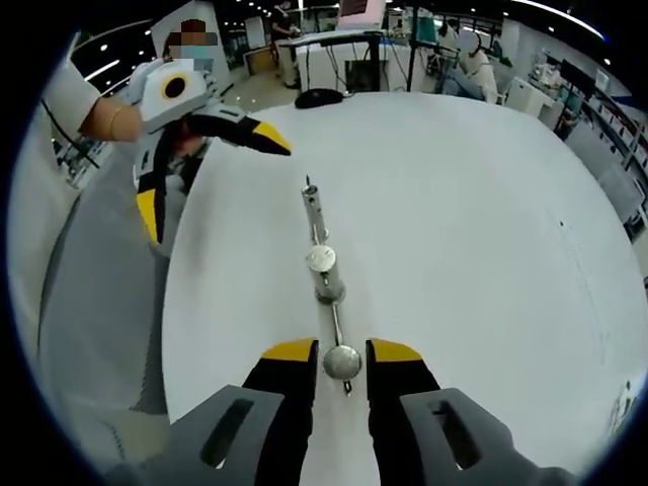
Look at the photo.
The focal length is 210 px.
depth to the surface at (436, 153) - 286 millimetres
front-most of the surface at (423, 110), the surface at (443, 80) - the surface at (423, 110)
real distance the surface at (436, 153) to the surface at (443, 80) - 1904 millimetres
